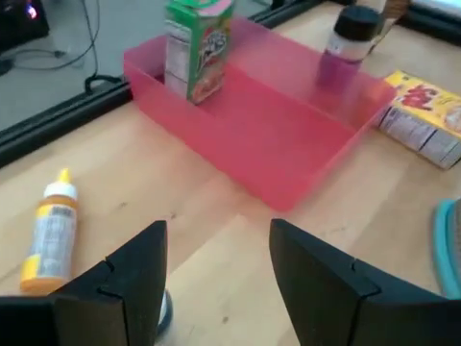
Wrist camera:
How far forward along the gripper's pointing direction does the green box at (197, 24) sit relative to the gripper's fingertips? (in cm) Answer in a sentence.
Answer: The fingertips would draw even with the green box at (197, 24) after a forward move of 24.6 cm.
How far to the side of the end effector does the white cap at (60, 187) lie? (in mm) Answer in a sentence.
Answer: Taken left-right from the claw, the white cap at (60, 187) is located 123 mm left.
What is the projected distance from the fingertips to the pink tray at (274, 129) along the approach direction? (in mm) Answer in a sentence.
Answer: In the gripper's forward direction, the gap from the tips to the pink tray at (274, 129) measures 280 mm.
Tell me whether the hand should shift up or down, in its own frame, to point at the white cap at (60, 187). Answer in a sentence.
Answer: For pointing at the white cap at (60, 187), the required vertical shift in the end effector's frame is down.
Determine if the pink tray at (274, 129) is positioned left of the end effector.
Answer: No
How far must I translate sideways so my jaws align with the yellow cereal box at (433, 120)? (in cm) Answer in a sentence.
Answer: With respect to the gripper tips, the lateral displacement of the yellow cereal box at (433, 120) is 25.0 cm right.
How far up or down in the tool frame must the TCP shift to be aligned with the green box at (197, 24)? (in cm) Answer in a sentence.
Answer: The gripper's vertical error to the green box at (197, 24), expressed in its own frame, is 9.2 cm up.
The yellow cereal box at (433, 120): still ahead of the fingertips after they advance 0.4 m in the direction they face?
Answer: No
